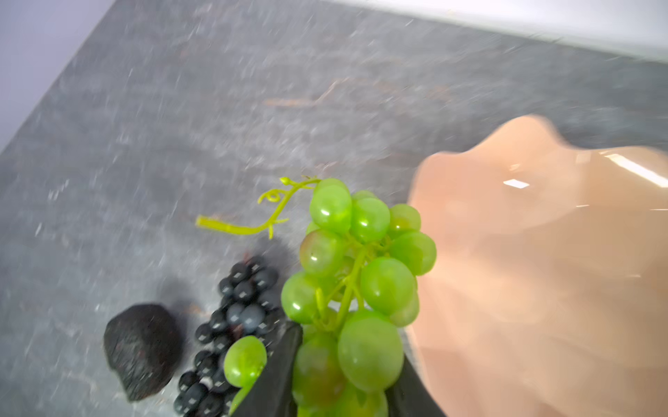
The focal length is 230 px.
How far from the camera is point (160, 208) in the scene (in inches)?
12.41

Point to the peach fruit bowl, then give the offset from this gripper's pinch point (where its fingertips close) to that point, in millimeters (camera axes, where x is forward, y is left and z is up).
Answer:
(542, 252), offset (135, -203, 3)

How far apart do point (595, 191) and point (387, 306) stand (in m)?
0.261

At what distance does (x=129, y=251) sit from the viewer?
304 millimetres

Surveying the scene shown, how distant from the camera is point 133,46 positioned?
41.1 cm

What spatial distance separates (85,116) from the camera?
38.2cm

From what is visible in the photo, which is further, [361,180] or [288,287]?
[361,180]

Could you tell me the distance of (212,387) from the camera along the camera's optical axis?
21.1 cm

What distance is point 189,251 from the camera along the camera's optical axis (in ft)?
0.960

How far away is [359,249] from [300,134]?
0.822ft

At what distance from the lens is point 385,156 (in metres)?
0.290

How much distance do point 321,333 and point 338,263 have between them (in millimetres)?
23

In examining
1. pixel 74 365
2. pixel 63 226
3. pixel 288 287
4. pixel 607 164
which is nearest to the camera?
pixel 288 287

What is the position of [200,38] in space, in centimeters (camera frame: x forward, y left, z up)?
(39.3, 22.8, 25.7)

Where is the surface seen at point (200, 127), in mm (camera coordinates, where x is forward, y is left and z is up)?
(342, 199, 101)

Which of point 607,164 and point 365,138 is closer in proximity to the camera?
point 607,164

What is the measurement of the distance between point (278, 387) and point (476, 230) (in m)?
0.240

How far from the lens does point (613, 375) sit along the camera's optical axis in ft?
0.608
